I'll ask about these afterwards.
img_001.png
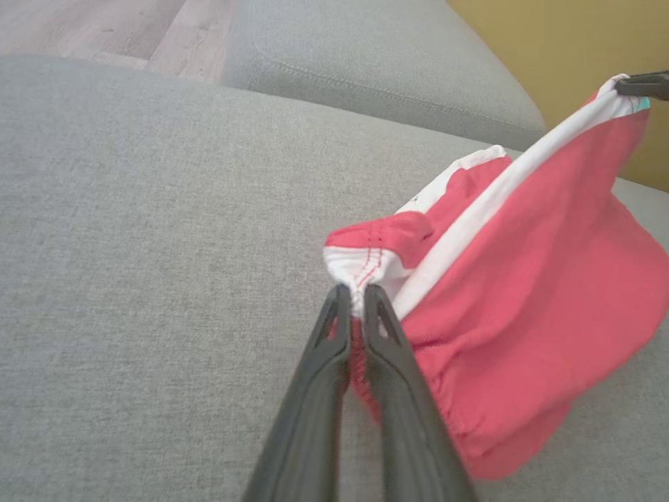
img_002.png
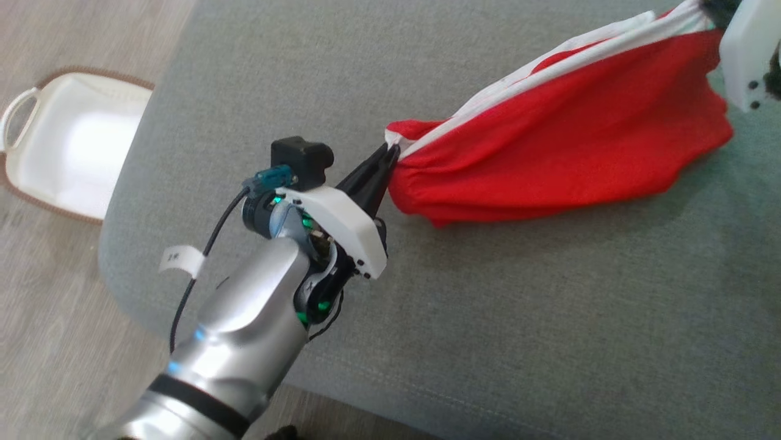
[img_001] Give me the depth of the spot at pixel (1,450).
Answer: Approx. 11.6 cm.
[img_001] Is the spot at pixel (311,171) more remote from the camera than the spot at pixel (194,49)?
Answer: No.
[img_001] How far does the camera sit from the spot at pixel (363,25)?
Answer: Approx. 55.1 cm.
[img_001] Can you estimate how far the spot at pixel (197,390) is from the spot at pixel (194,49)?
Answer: Approx. 125.5 cm.
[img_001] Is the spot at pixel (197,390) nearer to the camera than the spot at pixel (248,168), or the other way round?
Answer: The spot at pixel (197,390).
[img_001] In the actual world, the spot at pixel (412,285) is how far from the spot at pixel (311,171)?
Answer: Approx. 15.6 cm.
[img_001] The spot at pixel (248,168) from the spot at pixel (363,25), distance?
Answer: Approx. 44.8 cm.
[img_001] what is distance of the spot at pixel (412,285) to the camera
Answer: Approx. 12.0 cm.
